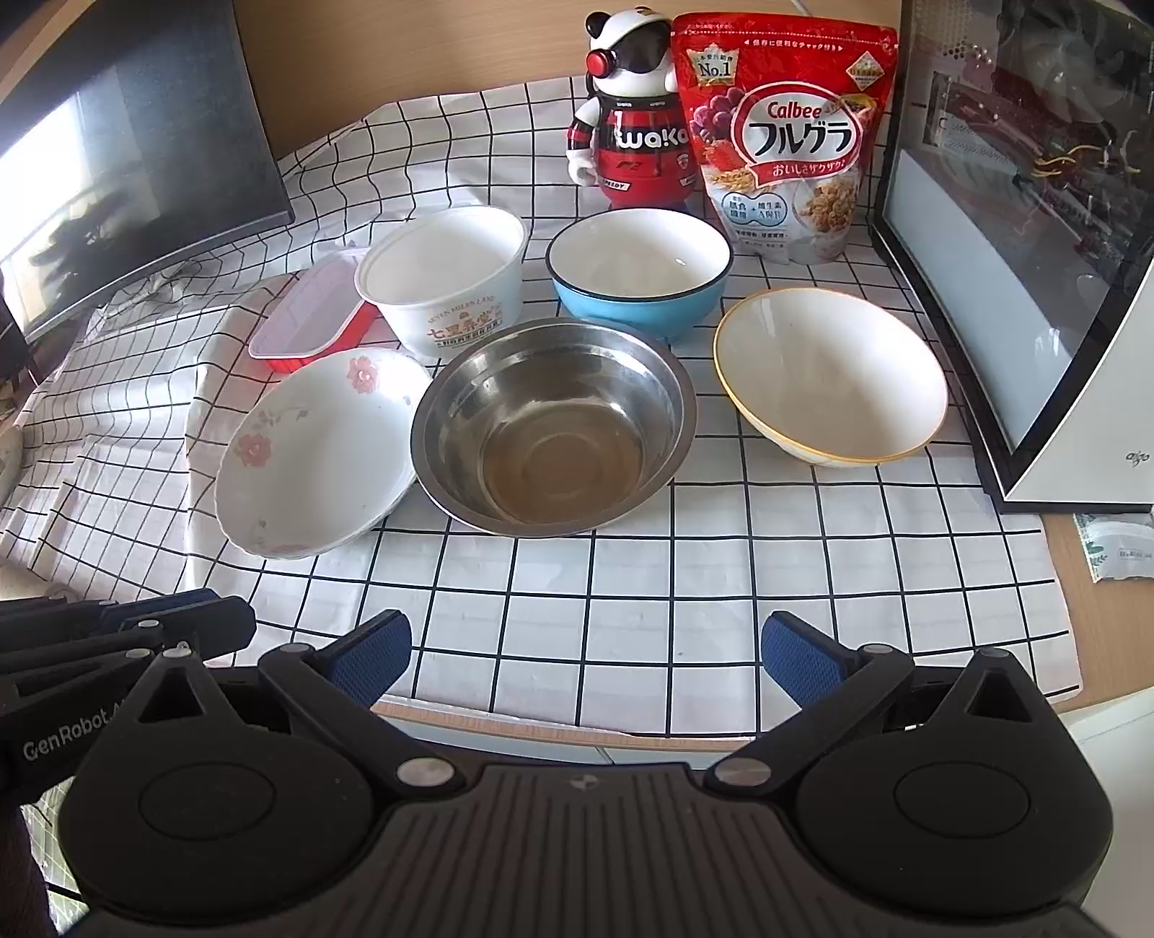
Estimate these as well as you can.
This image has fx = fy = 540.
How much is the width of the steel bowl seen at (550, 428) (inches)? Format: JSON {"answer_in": 6.6}
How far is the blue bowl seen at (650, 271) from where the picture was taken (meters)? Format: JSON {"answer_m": 0.416}
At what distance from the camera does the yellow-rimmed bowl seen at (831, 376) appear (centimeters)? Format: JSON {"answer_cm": 34.4}
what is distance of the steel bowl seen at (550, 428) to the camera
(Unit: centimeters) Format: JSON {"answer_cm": 37.5}
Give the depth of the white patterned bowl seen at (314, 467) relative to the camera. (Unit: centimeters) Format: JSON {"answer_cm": 37.7}
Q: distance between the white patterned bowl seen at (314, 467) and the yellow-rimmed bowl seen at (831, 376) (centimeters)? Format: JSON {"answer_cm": 38.6}
